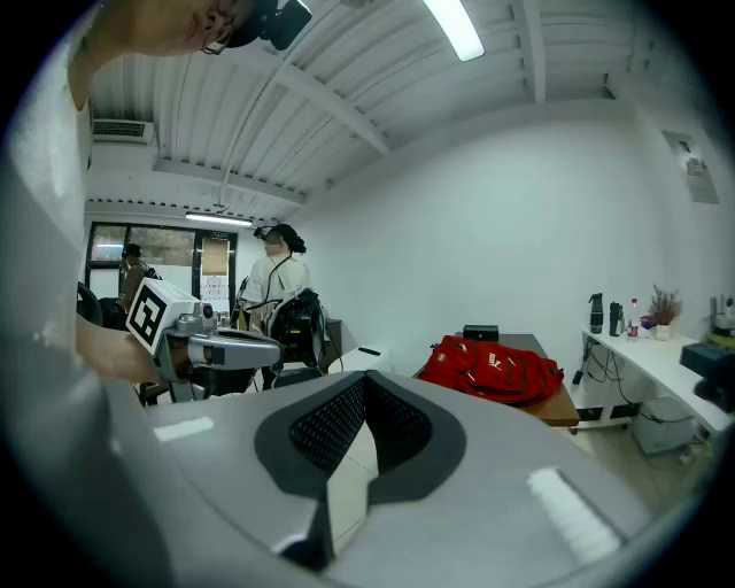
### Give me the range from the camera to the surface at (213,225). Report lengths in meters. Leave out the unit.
3.06

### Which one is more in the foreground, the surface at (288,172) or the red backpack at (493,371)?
red backpack at (493,371)

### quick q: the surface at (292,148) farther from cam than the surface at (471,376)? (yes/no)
yes

